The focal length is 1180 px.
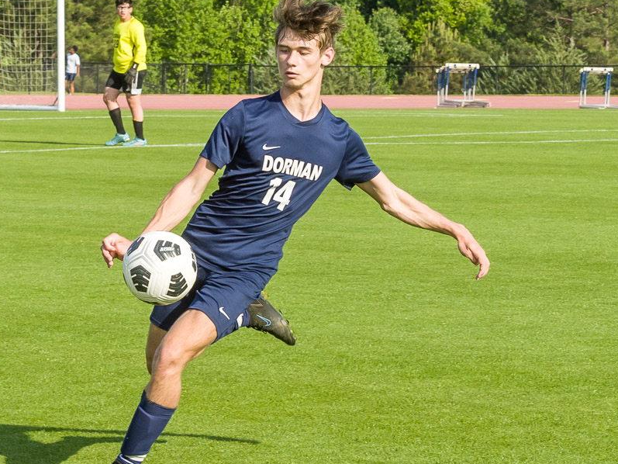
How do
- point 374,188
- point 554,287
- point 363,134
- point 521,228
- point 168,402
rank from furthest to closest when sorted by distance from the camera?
point 363,134, point 521,228, point 554,287, point 374,188, point 168,402

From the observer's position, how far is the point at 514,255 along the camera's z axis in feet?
33.8

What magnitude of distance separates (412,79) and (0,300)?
5859 centimetres

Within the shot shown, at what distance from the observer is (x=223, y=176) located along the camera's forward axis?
509 cm

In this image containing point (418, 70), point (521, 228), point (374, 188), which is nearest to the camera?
point (374, 188)

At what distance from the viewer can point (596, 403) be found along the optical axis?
6019mm

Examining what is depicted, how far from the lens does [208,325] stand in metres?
4.61

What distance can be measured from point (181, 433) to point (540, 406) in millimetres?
1831

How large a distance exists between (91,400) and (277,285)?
312 cm

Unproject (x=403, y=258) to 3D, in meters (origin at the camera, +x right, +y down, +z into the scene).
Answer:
(0.82, 0.23, 10.17)

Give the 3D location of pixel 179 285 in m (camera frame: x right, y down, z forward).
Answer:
(-0.51, 0.21, 4.62)

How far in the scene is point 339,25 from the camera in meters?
5.04

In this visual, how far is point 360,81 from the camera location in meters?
61.4

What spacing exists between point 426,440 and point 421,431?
0.12 metres

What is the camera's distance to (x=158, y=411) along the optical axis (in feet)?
15.0

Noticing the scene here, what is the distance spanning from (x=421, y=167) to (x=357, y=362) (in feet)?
36.4

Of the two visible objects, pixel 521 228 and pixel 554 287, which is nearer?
pixel 554 287

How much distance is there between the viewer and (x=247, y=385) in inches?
248

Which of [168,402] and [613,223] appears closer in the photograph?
[168,402]

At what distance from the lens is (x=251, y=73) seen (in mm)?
59140

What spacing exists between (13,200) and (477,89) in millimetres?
48529

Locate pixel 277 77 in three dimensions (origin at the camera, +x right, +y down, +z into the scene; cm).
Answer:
(-156, -761, 5777)
